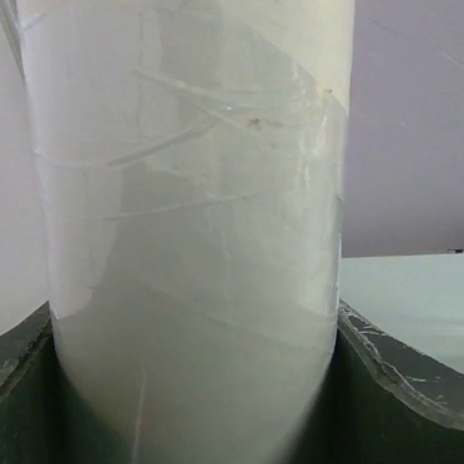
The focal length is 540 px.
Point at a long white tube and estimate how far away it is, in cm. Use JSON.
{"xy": [188, 25], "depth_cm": 7.3}
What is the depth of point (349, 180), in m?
0.804
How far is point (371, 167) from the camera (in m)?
0.783
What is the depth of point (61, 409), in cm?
11.3
